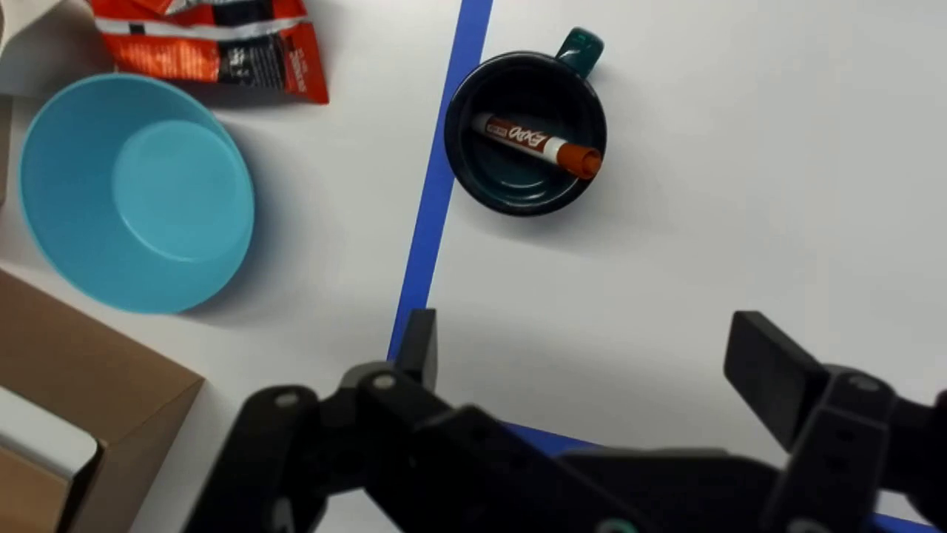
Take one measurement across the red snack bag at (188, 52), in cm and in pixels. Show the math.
Physical size ~ 15.1 cm
Edge pixels: (109, 52), (319, 52)
Size in pixels = 319 - 109 = 210 px
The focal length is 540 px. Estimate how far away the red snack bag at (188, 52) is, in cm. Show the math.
Depth = focal length * physical size / size in pixels = 540 * 15.1 / 210 = 38.8 cm
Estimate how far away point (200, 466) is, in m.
0.517
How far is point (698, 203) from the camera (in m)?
0.435
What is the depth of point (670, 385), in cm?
47.3
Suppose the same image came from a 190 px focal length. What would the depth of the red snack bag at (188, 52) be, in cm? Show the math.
Depth = focal length * physical size / size in pixels = 190 * 15.1 / 210 = 13.7 cm
